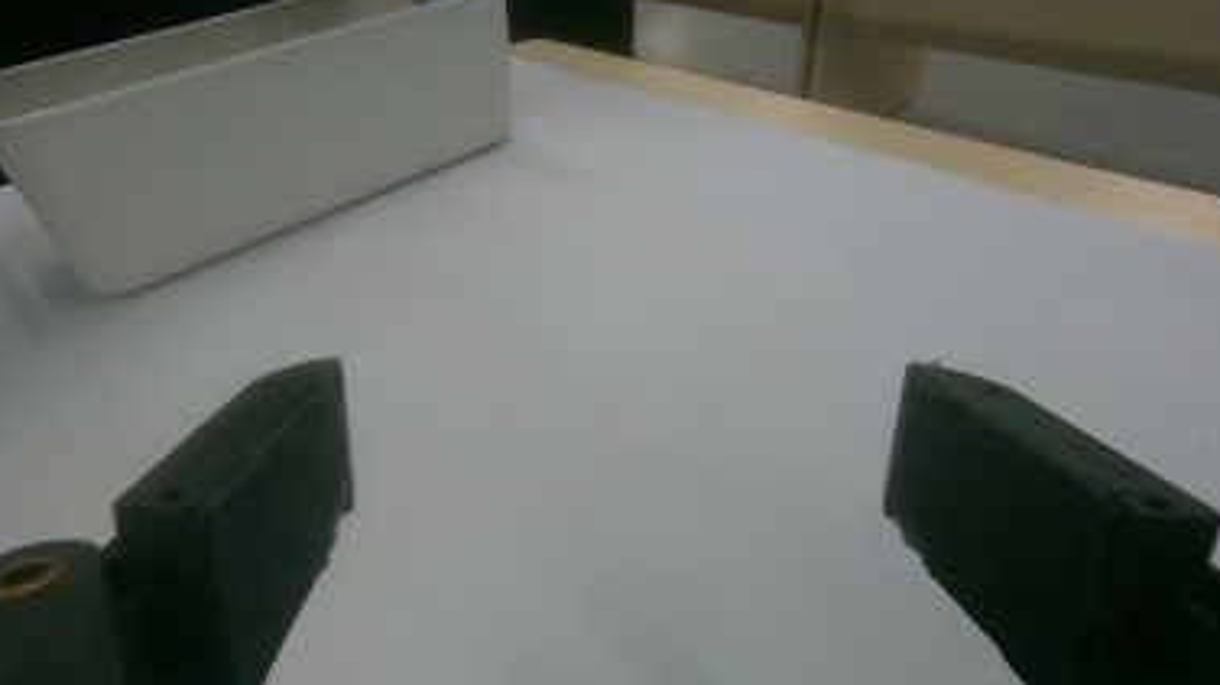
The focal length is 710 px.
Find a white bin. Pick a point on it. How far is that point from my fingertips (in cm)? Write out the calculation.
Where the fingertips would meet: at (609, 391), depth ≈ 11.2 cm
White bin: at (183, 137), depth ≈ 33.3 cm
Ahead = object depth − fingertip depth = 33.3 − 11.2 = 22.1 cm
Right of the fingertips ≈ -18.4 cm
Down from the fingertips ≈ -10.7 cm
Straight-line distance = √(ahead² + right² + down²) = √(22.1² + (-18.4)² + (-10.7)²) = 30.7 cm
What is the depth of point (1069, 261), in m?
0.309
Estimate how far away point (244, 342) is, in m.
0.317
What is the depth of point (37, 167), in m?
0.309
